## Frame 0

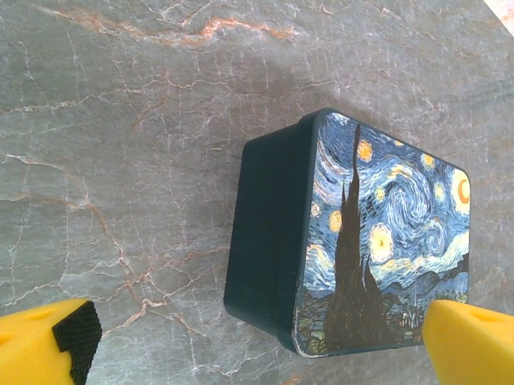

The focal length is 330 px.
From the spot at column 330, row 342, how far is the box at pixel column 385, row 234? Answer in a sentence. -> The distance is about 2.8 inches.
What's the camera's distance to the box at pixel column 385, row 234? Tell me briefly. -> 7.7 inches.
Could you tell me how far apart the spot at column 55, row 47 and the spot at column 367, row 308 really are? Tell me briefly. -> Estimated: 8.6 inches.
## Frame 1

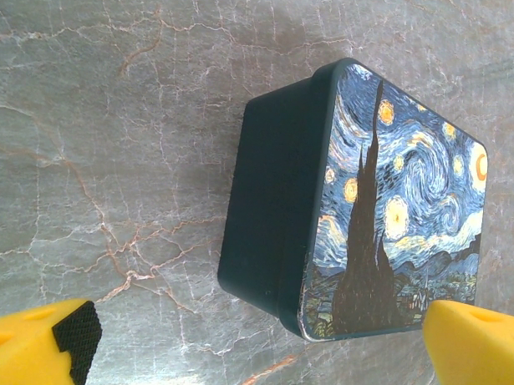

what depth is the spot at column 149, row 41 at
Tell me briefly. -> Estimated at 6.7 inches.
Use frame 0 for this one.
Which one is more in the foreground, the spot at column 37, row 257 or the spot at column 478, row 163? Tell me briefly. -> The spot at column 37, row 257, I think.
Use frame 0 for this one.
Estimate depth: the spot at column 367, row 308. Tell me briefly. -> Approximately 7.1 inches.
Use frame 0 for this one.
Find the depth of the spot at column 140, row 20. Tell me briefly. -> 7.7 inches from the camera.
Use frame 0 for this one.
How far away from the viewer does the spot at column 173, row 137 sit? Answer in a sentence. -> That's 8.0 inches.
